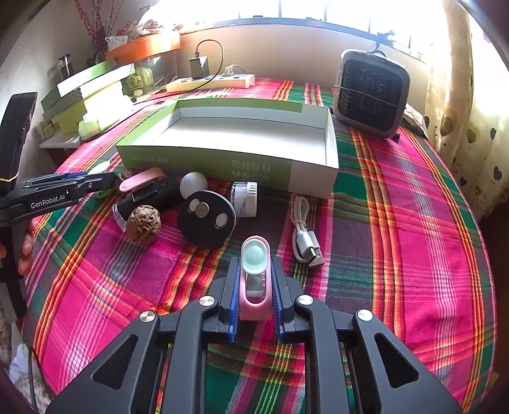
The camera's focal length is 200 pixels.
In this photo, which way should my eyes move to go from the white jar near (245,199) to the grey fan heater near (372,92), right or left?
right

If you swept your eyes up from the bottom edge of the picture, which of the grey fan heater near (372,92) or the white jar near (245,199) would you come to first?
the white jar

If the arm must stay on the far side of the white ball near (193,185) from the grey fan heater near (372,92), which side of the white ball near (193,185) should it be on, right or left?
left

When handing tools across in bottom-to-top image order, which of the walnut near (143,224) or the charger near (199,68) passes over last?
the charger

